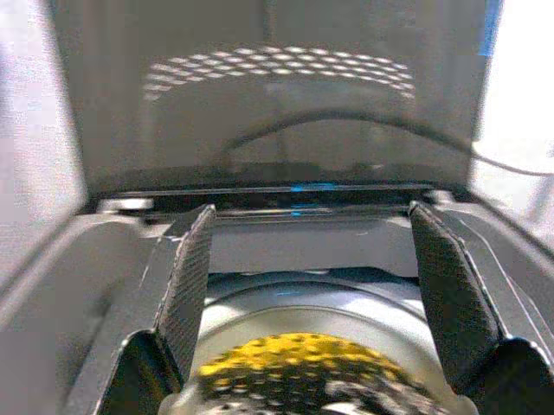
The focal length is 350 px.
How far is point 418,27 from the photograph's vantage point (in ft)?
1.16

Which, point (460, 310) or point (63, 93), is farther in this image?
point (63, 93)

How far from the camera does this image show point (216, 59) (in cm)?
34.8

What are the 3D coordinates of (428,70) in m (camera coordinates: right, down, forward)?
(0.159, -0.145, 0.369)

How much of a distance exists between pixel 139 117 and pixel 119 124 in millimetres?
22

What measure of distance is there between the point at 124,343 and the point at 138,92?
33.7 cm

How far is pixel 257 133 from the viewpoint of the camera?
1.249 feet

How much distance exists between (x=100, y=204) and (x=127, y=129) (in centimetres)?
8.5

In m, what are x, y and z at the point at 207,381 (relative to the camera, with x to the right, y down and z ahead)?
(-0.095, 0.237, 0.477)

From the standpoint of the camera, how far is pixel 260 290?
1.487 feet

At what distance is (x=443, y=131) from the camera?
390mm

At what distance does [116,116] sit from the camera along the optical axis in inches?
13.90

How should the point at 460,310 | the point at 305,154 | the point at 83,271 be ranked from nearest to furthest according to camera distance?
the point at 460,310
the point at 83,271
the point at 305,154

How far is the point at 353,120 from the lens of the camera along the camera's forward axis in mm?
385

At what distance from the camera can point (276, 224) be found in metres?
0.38

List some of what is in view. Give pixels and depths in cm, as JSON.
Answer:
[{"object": "garment", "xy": [293, 363], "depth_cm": 47.8}]

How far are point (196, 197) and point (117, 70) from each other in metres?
0.15

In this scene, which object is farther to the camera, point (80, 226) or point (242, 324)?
point (242, 324)
